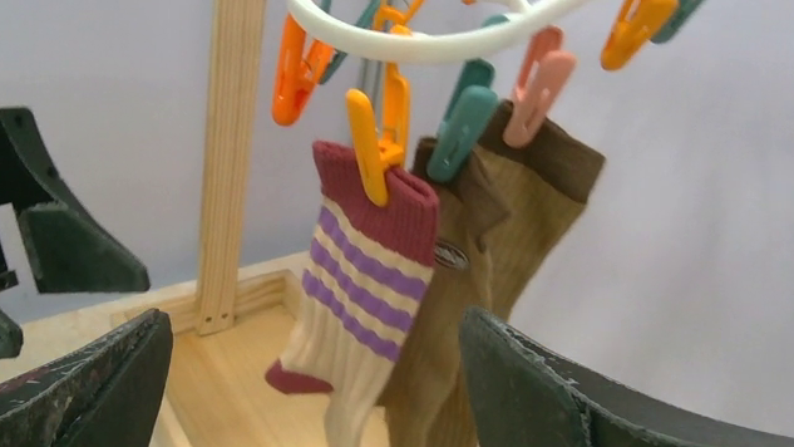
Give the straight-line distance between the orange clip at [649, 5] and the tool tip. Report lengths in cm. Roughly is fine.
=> It's 25 cm.
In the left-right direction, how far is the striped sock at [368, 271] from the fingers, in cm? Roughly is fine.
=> Should be 2 cm right.
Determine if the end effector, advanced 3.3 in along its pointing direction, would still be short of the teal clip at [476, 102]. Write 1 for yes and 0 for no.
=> 1
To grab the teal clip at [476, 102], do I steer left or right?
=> Should be right.
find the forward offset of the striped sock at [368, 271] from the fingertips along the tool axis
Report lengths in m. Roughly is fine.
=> The striped sock at [368, 271]: 0.09 m.
